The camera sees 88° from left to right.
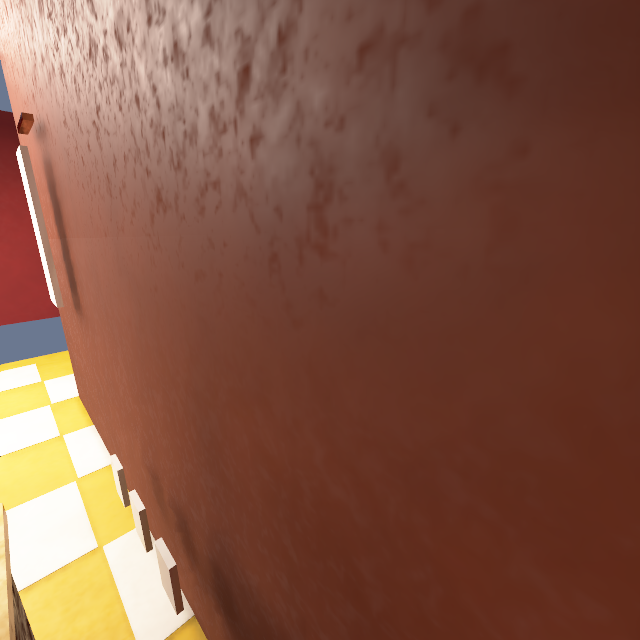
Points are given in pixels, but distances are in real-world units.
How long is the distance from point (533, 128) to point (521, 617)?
41.5 cm

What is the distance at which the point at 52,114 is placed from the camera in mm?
1360

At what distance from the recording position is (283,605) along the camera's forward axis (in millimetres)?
677

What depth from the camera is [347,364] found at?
15.83 inches

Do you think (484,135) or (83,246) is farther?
(83,246)

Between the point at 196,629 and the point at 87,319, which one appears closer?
the point at 196,629

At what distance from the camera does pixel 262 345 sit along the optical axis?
1.755 ft

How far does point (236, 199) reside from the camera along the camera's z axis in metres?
0.505

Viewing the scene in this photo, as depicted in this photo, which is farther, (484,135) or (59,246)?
(59,246)

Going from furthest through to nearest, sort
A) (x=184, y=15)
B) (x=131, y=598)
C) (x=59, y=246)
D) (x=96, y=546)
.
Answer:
(x=59, y=246) → (x=96, y=546) → (x=131, y=598) → (x=184, y=15)

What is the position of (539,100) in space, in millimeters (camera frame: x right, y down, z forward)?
(147, -147, 220)

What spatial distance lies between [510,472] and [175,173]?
70.7cm

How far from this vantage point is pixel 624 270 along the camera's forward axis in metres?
0.207

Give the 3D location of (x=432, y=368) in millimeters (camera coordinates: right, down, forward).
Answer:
(109, 47, 319)

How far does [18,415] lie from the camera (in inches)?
104.42

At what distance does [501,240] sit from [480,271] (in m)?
0.028

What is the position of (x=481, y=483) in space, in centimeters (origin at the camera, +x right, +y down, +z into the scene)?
(15.0, 15.2, 30.6)

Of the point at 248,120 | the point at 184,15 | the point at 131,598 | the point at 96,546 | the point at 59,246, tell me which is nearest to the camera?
the point at 248,120

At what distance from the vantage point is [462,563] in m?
0.338

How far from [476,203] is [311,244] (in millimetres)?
198

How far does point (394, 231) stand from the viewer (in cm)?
31.9

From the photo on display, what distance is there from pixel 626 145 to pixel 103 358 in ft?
6.365

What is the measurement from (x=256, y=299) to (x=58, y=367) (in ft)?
13.484
